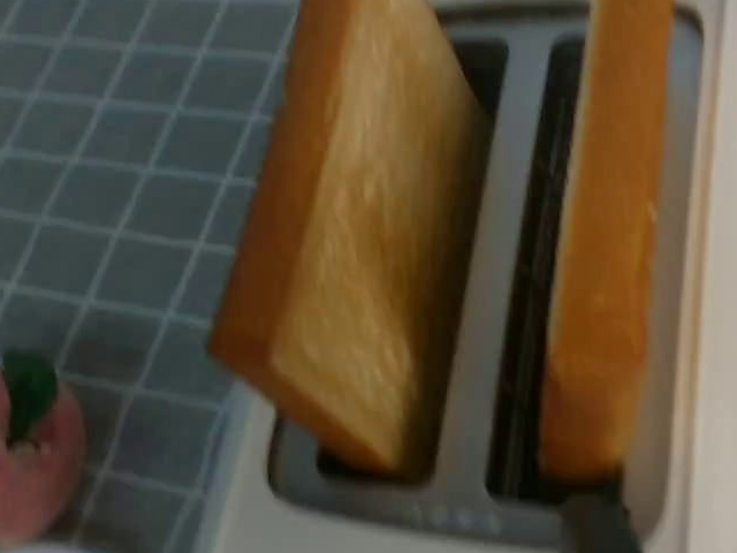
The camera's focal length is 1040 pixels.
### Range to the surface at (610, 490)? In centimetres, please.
22.2

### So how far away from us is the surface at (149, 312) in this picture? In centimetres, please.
49.3

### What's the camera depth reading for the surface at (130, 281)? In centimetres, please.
50.7

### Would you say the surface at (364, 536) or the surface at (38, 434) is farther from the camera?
surface at (38, 434)

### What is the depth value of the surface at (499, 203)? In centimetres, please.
27.2

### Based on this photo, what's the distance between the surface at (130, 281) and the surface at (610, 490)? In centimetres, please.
33.3

